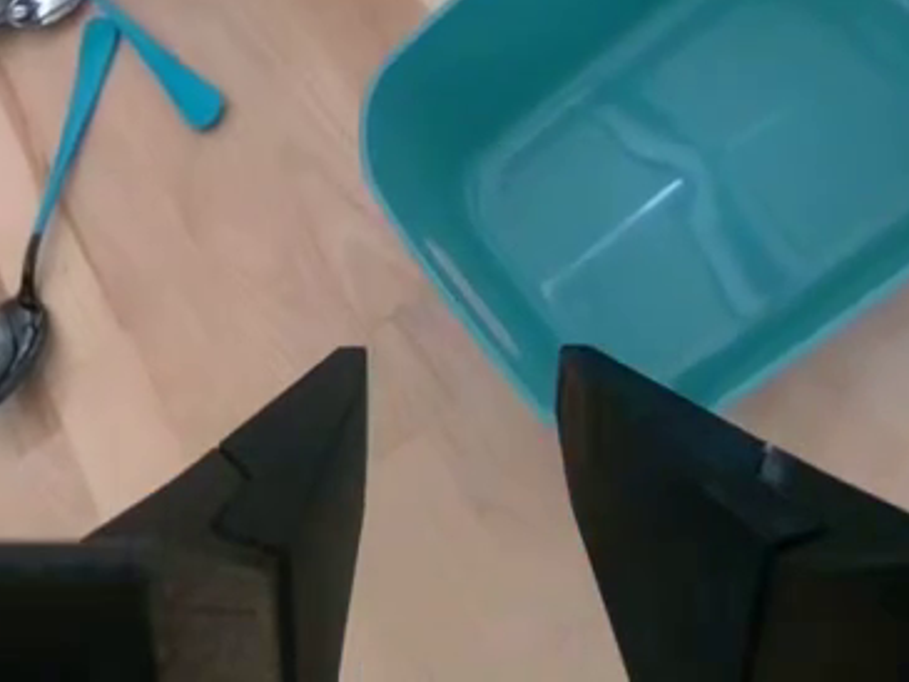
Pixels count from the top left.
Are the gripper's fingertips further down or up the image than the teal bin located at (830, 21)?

In the image, the gripper's fingertips appear further down.

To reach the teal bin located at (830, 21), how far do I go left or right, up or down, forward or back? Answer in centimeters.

The end effector reaches the teal bin located at (830, 21) with its fingertips after moving 15.0 cm right, 2.8 cm up and 20.1 cm forward.

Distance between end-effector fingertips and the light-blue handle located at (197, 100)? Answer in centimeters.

The light-blue handle located at (197, 100) sits 28.7 cm from the gripper's fingertips.

